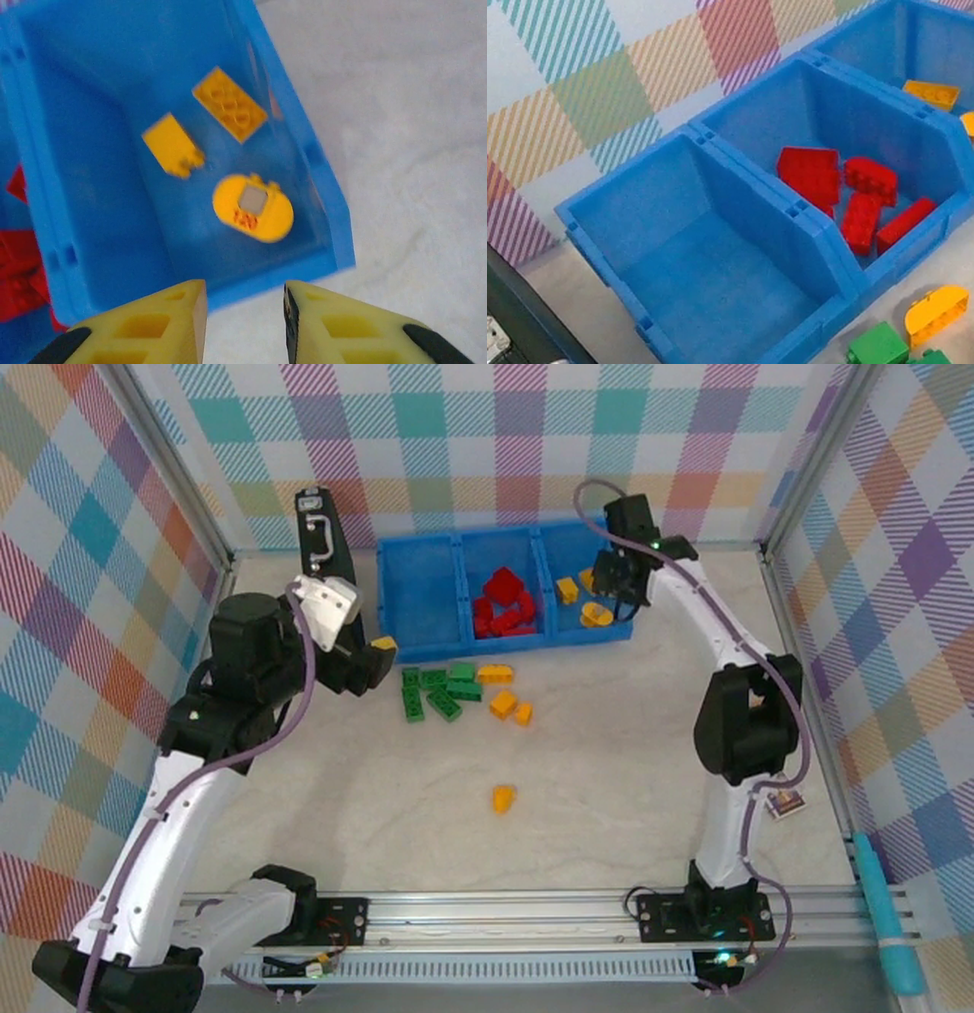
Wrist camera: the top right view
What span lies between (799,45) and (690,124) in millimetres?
224

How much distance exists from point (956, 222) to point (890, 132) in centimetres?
10.6

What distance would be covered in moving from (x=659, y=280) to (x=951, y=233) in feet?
0.958

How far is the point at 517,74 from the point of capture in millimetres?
517

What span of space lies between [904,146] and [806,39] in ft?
0.789

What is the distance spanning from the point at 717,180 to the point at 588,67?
0.179 meters

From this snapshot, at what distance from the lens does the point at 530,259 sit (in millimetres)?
620

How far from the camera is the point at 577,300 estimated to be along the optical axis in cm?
54.4

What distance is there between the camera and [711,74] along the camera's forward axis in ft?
2.043

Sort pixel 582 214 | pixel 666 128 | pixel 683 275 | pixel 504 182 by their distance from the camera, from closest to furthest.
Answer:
pixel 582 214
pixel 683 275
pixel 504 182
pixel 666 128

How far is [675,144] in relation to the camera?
0.513 meters

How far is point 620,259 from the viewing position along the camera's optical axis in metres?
0.542

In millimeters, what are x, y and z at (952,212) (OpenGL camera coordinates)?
(196, -26, -440)

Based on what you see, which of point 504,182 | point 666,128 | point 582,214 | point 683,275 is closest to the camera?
point 582,214

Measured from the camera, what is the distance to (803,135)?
595 mm

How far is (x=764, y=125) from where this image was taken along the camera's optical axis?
562 millimetres

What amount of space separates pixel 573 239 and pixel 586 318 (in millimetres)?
114

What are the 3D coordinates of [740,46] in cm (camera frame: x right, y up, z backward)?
(1.3, 15.9, -62.3)

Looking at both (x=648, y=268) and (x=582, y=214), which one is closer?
(x=582, y=214)

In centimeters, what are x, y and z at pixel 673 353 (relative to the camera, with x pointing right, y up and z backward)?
(-4.1, -12.2, -35.7)

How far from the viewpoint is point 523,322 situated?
0.270 m

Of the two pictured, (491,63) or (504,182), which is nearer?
(491,63)

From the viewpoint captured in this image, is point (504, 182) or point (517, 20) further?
point (504, 182)
